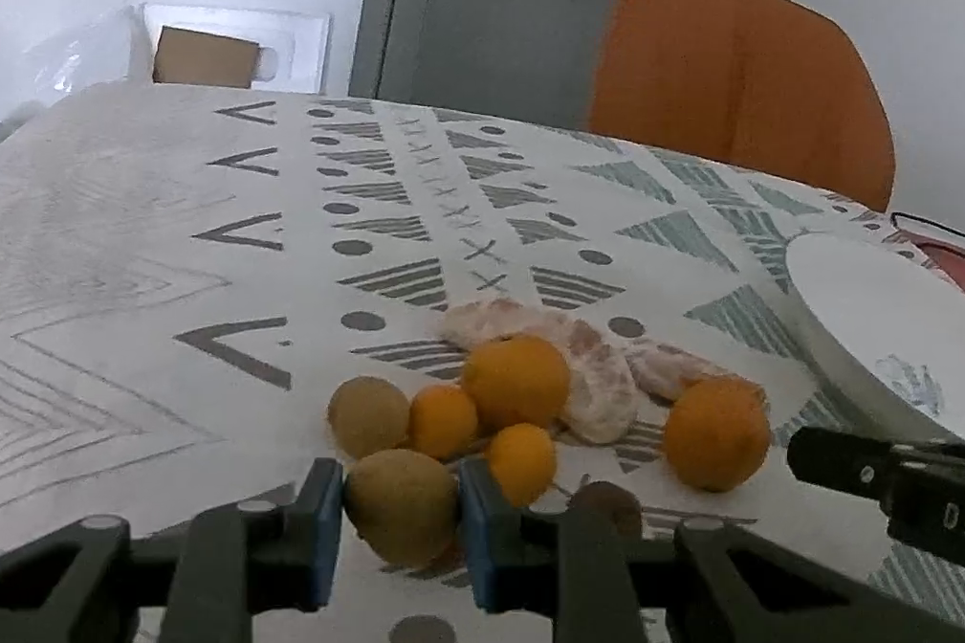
- Test: the orange fruit at (x=515, y=379) width greater than 0.67 inches? Yes or no?
- Yes
- How far is the white plate at (x=925, y=362) from me, looking through this camera? No need to be exact.
- About 14 inches
